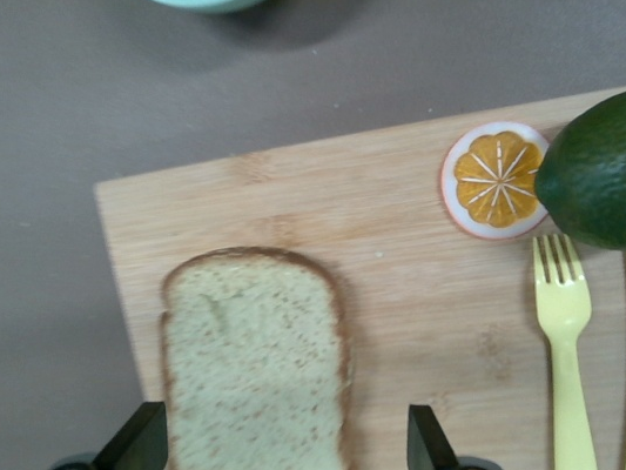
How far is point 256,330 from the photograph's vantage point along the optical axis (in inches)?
9.95

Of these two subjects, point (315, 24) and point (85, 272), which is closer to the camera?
point (315, 24)

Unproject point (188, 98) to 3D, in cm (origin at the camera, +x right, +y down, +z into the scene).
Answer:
(-7.2, -7.9, 26.6)

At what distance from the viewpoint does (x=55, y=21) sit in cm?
27.4

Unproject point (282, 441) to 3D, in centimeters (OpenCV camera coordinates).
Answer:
(-1.8, 12.0, 25.9)

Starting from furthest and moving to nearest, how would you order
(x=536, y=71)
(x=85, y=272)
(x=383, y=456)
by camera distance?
(x=85, y=272) > (x=383, y=456) > (x=536, y=71)

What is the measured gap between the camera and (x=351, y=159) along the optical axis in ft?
0.79

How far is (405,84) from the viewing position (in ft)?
0.80

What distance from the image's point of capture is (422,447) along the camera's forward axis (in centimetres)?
12.5

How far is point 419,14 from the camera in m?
0.24

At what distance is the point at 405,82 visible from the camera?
244 millimetres

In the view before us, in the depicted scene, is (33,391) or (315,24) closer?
(315,24)

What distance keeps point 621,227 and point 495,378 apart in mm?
109

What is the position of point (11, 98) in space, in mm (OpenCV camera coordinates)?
(-187, -85, 286)

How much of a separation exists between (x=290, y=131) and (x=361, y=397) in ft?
0.52

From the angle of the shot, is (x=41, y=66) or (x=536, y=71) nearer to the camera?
(x=536, y=71)

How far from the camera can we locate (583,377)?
0.769 ft

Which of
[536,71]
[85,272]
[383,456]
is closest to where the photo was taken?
[536,71]

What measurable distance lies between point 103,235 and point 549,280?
25.9 cm

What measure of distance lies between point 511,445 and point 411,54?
222mm

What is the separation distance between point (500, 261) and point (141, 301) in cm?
20.7

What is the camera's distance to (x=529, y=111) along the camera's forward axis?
0.22m

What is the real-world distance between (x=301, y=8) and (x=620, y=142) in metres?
0.17
